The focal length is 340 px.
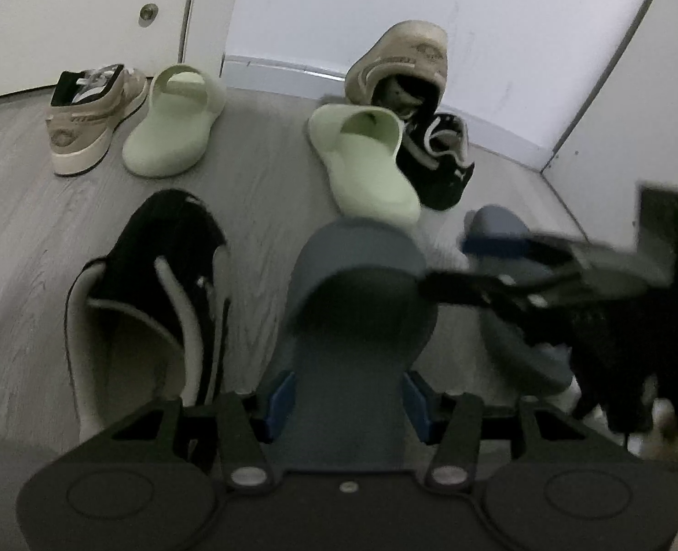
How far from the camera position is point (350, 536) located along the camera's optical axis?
1.69 inches

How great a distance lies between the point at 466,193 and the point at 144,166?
42.7 centimetres

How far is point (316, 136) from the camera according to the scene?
1.370 ft

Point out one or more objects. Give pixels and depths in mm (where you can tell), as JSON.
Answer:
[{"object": "black mesh sneaker", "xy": [161, 278]}, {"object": "grey wood-grain floor", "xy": [262, 168], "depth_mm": 374}]

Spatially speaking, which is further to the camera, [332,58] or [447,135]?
[332,58]

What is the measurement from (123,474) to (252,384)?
0.576ft

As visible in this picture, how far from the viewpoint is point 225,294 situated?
22.1cm

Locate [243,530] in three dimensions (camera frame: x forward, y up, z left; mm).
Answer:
(43, -41, 16)

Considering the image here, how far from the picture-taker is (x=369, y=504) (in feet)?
0.165

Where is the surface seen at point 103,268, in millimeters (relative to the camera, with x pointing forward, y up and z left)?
(142, 5, 117)

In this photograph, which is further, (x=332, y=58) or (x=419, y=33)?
(x=332, y=58)

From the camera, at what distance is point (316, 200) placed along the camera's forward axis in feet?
1.190

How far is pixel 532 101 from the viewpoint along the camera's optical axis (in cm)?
55.2

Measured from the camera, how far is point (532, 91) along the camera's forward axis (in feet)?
1.755

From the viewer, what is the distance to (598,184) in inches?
20.91

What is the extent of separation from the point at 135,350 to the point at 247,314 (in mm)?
91

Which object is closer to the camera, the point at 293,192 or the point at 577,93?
the point at 293,192

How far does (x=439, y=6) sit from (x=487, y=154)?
0.316 meters
